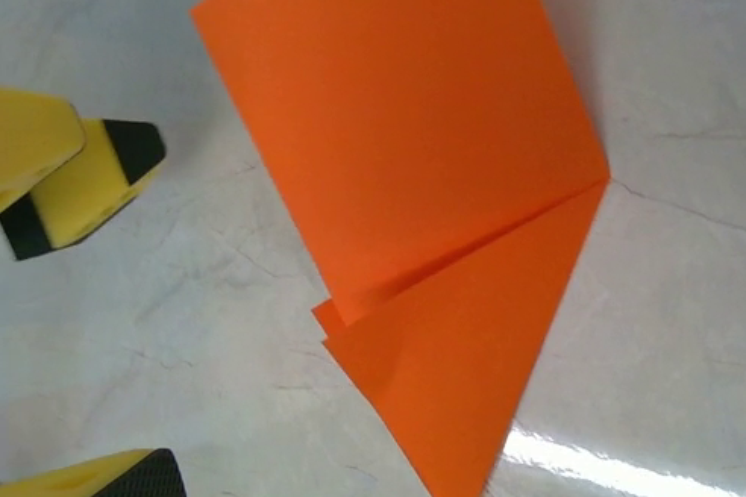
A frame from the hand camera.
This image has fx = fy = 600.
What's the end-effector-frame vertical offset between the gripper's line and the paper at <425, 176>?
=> up: 1.6cm
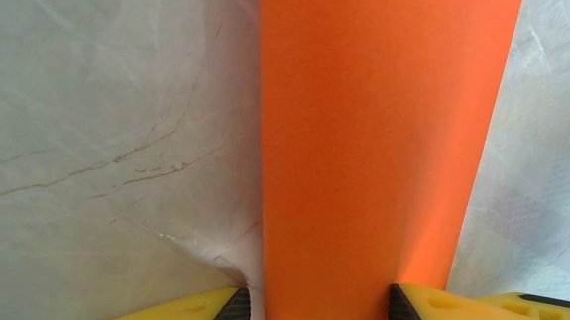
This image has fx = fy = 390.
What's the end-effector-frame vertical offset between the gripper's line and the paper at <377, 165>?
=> up: 3.2cm
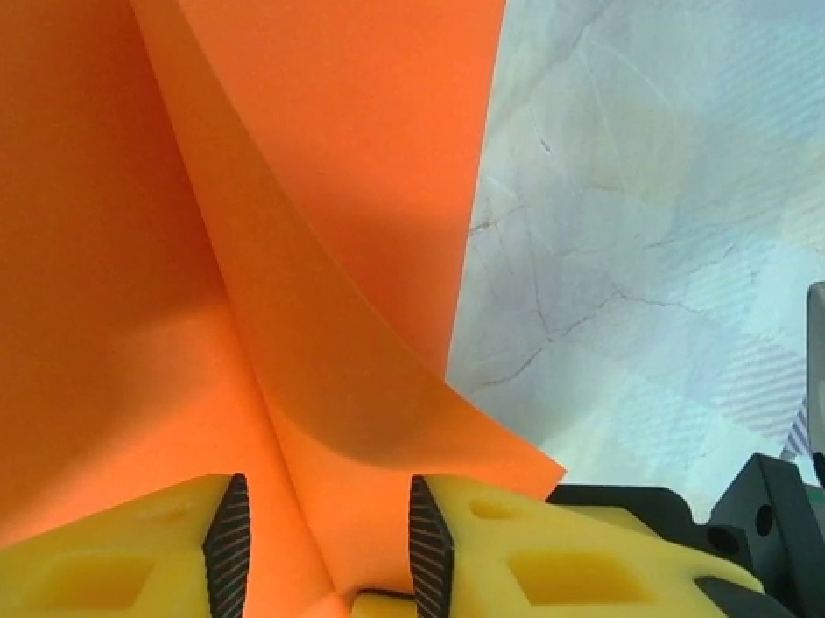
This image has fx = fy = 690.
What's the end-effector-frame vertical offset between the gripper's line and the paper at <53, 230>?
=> up: 3.8cm
